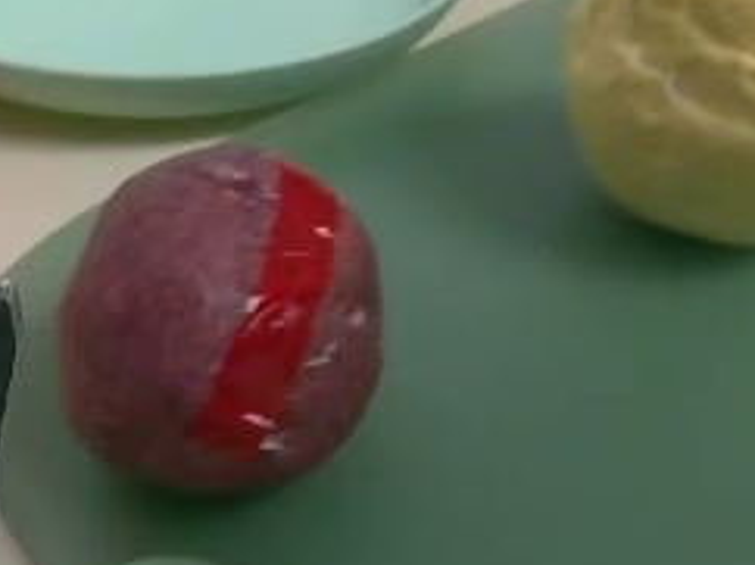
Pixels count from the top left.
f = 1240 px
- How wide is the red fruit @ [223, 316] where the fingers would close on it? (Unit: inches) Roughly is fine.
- approx. 2 in
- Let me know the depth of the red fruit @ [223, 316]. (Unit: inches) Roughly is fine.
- approx. 7 in
